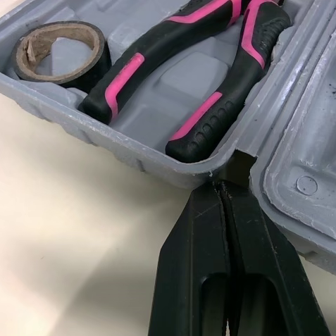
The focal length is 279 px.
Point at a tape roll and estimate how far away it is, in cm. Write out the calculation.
Position in the image: (61, 46)
Edges: (16, 43), (110, 62)
Span in pixels = √((110 − 16)² + (62 − 43)²) = 96 px
True span ≈ 4.4 cm
Depth = focal length × true span / span in pixels = 279 × 4.4 / 96 = 12.8 cm
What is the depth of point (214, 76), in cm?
12.3
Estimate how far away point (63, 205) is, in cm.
10.4
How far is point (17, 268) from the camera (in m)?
0.093
